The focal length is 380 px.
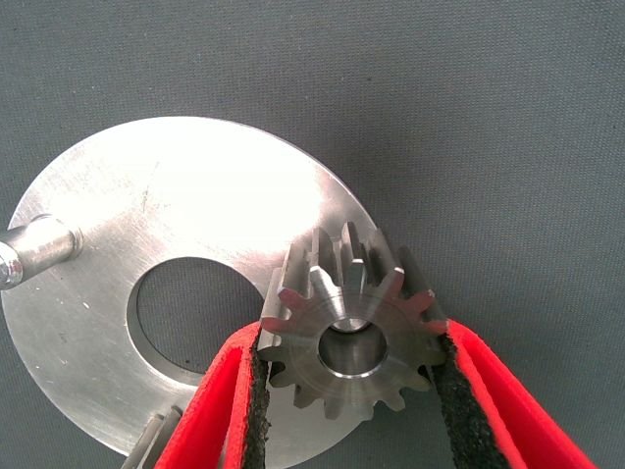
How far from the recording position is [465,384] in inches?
2.83

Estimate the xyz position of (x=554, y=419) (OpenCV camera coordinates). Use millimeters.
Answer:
(94, 72, 144)

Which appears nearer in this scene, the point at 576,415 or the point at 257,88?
the point at 257,88

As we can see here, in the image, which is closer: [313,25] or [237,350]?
[237,350]

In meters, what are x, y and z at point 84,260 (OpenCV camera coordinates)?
(-0.075, 0.009, 0.124)

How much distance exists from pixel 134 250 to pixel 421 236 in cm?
9.4

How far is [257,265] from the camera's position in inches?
4.80

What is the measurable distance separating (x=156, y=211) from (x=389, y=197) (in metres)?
0.073

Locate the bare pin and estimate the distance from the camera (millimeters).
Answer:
(42, 245), 106 millimeters

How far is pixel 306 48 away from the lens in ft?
0.366

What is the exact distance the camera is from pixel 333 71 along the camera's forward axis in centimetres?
11.3

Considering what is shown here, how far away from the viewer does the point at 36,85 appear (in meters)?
0.116

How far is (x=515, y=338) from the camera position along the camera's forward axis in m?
0.135

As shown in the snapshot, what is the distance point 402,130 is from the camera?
117 millimetres

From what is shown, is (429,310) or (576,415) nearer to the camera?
(429,310)

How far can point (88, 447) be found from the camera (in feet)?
0.496

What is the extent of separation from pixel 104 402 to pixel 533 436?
14.4 centimetres

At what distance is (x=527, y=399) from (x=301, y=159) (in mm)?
80
